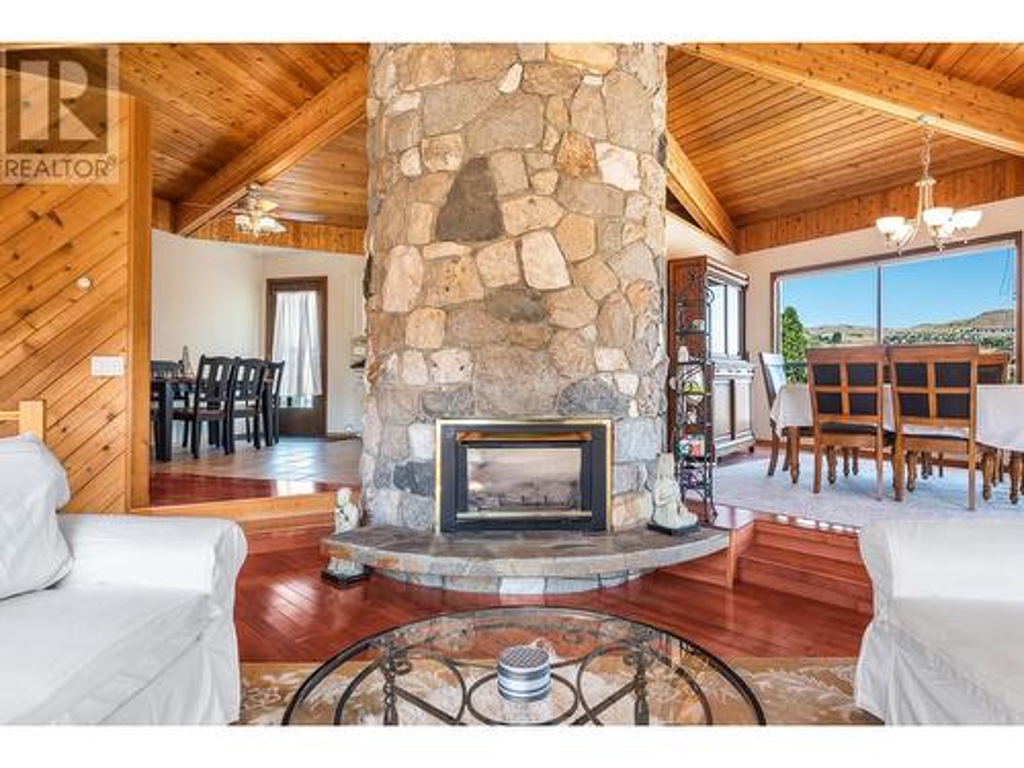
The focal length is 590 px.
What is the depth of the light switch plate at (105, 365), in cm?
346.7
